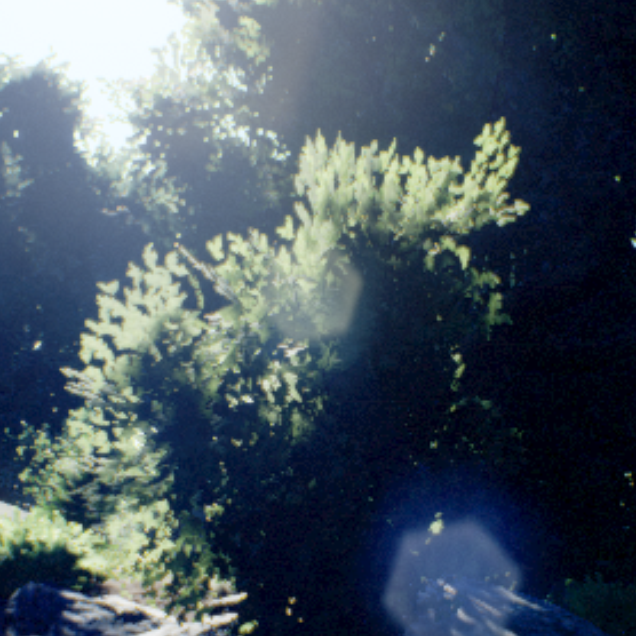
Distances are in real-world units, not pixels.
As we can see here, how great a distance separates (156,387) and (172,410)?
0.19 metres

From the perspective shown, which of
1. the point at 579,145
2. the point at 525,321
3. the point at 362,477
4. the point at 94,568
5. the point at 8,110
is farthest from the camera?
the point at 8,110

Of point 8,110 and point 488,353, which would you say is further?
point 8,110

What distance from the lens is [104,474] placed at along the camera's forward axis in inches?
167

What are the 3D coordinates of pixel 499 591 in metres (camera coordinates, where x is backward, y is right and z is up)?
(-9.98, 2.63, -3.98)

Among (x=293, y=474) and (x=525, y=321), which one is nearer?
(x=293, y=474)

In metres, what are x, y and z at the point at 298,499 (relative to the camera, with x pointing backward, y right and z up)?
(-3.99, -0.10, -1.03)

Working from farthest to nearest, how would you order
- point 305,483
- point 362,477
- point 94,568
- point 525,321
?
point 525,321 > point 94,568 > point 305,483 > point 362,477

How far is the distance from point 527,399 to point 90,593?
2559 cm

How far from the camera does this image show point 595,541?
115ft

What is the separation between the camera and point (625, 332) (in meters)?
27.2

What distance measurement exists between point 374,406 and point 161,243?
24785 mm

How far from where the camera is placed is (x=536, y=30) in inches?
784

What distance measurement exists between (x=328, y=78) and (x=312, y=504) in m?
18.0

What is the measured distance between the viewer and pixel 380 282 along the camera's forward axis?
4.28 m

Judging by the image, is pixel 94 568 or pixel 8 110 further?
pixel 8 110

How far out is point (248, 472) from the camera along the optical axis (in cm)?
478

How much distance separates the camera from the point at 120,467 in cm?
442

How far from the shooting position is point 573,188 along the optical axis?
927 inches

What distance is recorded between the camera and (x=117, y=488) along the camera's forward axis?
13.6 feet

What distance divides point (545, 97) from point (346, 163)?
73.3 feet

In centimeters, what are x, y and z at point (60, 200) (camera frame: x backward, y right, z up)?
(-3672, -1203, 523)

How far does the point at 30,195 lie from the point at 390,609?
3281 centimetres
